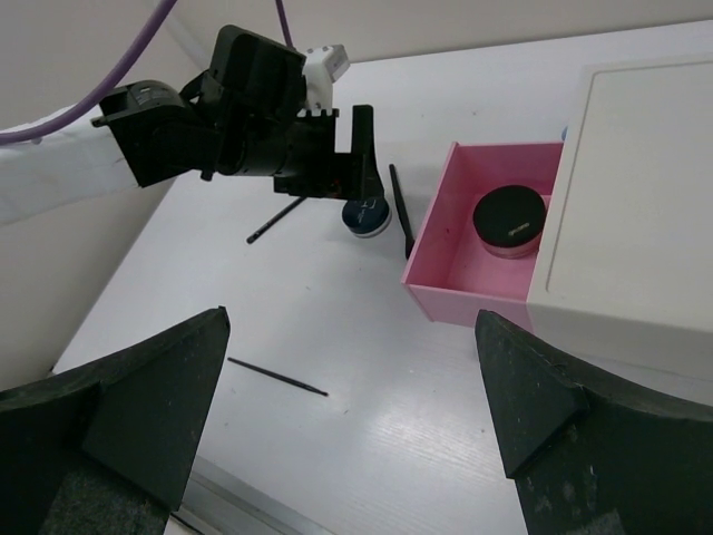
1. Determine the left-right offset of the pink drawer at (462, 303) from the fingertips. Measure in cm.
For the pink drawer at (462, 303): 8.0 centimetres right.
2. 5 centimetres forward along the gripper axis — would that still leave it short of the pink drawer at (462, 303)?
yes
